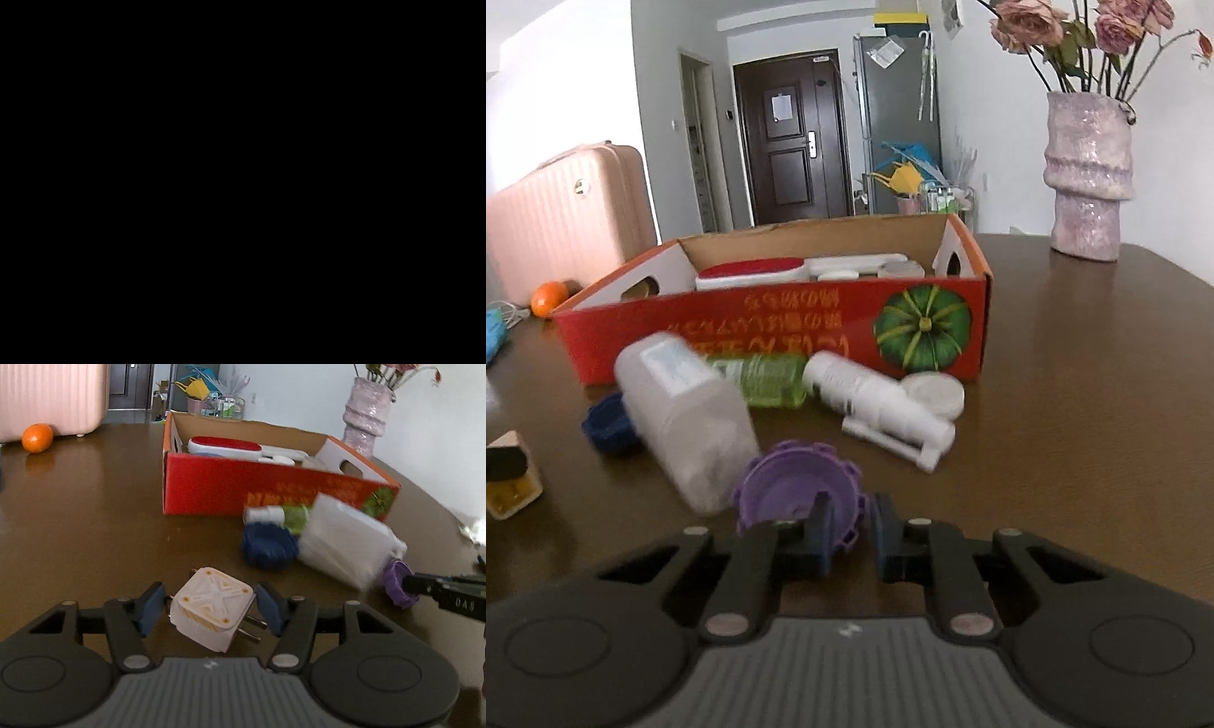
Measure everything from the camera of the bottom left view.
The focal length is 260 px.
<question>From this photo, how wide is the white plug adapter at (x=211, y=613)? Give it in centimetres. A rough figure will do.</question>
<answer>4cm</answer>
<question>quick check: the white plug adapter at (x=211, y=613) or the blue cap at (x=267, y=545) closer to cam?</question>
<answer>the white plug adapter</answer>
